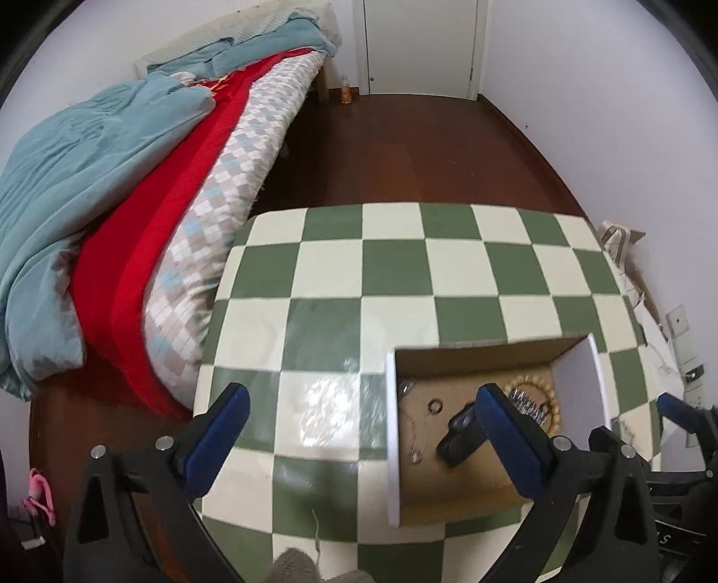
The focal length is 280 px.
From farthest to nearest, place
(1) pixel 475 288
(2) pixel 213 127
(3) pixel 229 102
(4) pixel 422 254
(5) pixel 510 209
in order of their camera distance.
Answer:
(3) pixel 229 102, (2) pixel 213 127, (5) pixel 510 209, (4) pixel 422 254, (1) pixel 475 288

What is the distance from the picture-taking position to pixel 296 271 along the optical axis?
291 millimetres

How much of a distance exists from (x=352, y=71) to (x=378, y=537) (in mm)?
2197

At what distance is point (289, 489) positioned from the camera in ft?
0.607

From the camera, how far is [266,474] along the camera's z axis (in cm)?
19.1

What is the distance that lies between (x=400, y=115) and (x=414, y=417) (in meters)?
1.698

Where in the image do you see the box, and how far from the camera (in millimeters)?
(393, 431), 148 millimeters

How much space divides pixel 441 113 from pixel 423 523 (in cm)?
191.8

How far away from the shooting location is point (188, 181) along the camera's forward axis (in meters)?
0.349

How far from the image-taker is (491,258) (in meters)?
0.287

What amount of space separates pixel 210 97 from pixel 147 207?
1.429ft

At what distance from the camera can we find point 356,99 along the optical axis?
1556 mm

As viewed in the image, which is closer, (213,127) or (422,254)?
(422,254)

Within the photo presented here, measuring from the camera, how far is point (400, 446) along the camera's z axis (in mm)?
200

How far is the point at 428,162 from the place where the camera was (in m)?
1.087

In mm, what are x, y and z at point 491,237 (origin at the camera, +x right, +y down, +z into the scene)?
(159, -82, 303)

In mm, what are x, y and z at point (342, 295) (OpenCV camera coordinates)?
(-19, -8, 273)

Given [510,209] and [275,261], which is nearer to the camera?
[275,261]
